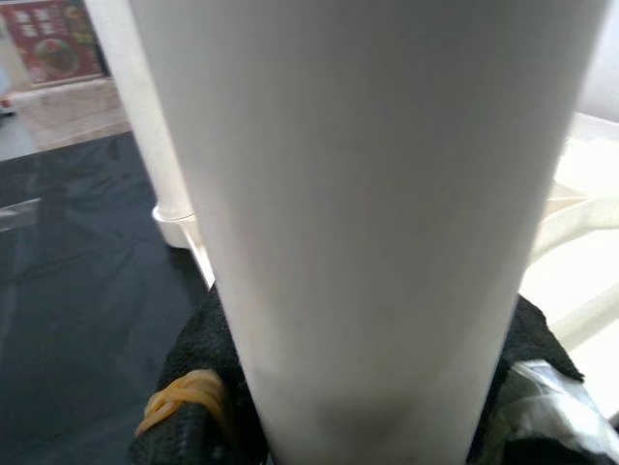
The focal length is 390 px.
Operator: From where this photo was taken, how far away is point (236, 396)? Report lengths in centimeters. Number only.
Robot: 7
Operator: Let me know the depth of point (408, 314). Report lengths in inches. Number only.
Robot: 2
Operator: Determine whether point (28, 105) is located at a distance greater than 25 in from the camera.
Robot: yes
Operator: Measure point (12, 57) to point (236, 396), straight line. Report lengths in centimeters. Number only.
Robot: 121
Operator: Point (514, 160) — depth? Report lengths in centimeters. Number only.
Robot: 5
